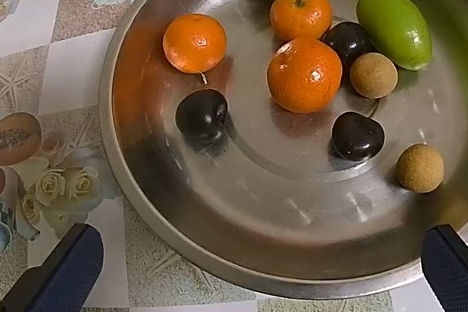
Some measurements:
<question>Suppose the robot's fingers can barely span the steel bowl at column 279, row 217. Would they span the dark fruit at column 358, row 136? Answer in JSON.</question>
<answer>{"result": "yes"}</answer>
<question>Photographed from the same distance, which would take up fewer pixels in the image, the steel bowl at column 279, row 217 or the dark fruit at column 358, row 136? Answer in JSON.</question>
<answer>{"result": "the dark fruit"}</answer>
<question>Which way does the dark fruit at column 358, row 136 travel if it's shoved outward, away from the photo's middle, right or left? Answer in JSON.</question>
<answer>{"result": "right"}</answer>
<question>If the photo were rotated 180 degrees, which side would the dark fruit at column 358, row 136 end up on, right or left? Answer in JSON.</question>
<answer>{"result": "left"}</answer>
